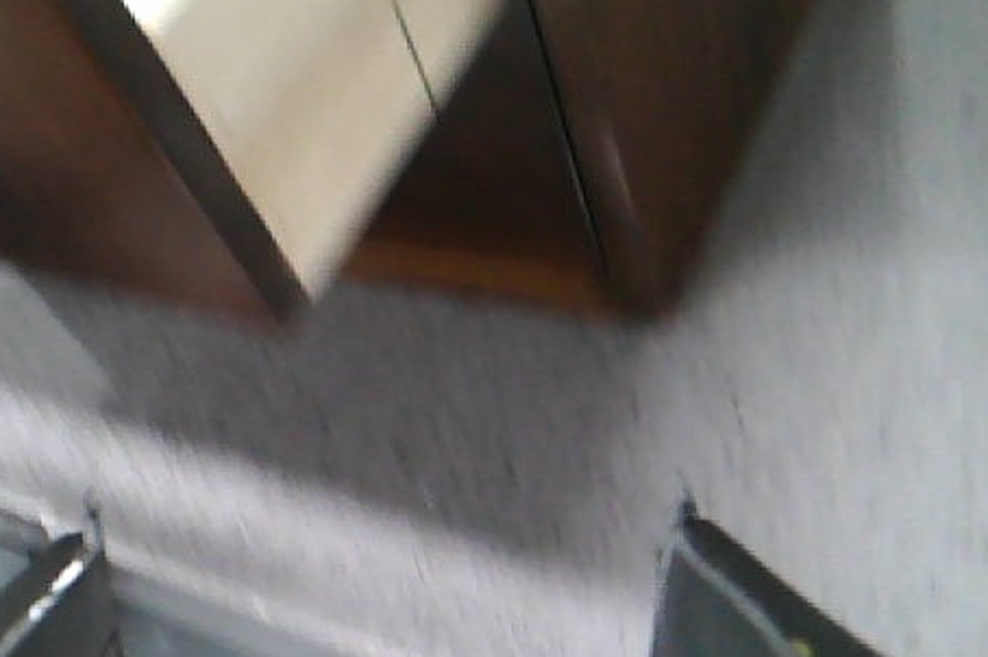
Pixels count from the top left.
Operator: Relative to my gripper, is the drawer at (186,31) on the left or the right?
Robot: left
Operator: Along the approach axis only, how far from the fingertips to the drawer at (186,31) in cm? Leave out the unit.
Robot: 7.5
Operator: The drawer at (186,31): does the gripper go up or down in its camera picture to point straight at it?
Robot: up
